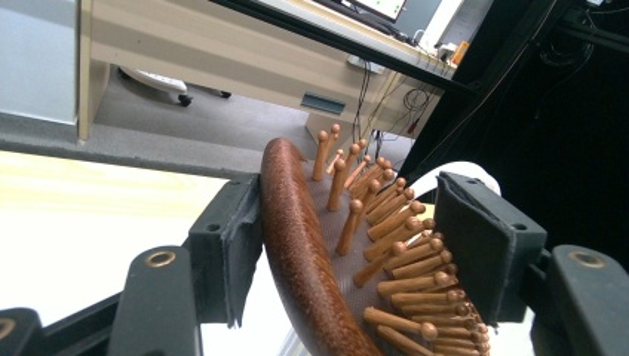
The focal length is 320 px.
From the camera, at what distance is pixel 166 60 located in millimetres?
1143

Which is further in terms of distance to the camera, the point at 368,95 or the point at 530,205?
the point at 368,95

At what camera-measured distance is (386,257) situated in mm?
76

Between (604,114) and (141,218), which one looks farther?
(604,114)

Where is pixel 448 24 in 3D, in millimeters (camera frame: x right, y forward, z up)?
(1686, 4035, 1943)

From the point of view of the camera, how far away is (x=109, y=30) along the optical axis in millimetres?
1034

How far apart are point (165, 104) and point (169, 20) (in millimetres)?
627

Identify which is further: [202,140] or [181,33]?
[202,140]

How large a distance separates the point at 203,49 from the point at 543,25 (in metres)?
1.186

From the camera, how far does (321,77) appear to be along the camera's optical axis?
1.353 meters

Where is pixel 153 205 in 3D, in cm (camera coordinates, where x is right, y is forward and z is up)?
(-14.3, 28.3, -2.4)

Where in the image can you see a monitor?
[379, 6]

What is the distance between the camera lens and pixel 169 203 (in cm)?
29.5

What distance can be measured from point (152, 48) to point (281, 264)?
1270 mm

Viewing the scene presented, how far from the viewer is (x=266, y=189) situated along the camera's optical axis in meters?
0.079

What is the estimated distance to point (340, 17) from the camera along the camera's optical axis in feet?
4.066

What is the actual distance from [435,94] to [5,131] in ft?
5.580

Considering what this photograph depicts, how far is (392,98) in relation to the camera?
1.516 metres
